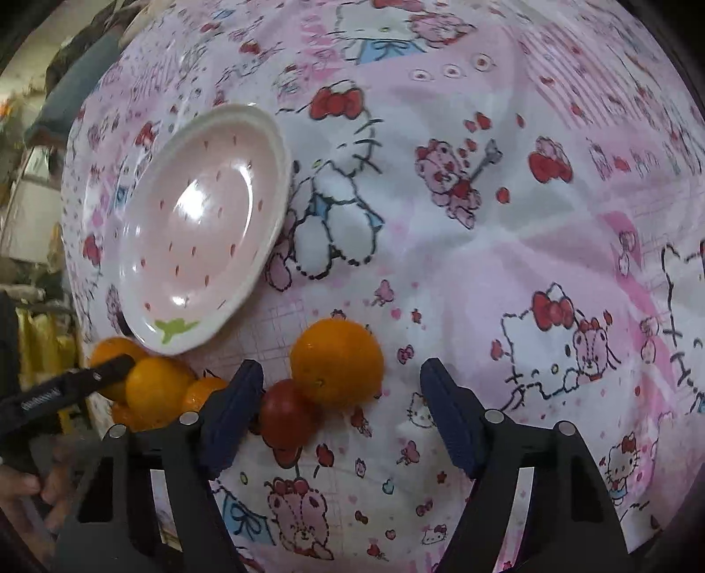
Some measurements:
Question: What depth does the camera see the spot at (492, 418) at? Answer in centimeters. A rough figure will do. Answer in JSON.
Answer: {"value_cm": 7}

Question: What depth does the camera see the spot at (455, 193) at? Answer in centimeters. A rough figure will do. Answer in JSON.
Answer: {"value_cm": 13}

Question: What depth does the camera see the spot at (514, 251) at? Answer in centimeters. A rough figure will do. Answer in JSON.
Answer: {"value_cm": 12}

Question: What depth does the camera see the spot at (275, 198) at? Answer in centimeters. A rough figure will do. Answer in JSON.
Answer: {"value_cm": 14}

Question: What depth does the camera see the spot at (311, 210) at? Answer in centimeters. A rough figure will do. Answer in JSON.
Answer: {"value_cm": 15}

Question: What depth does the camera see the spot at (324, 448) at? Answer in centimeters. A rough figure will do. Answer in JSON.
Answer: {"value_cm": 13}

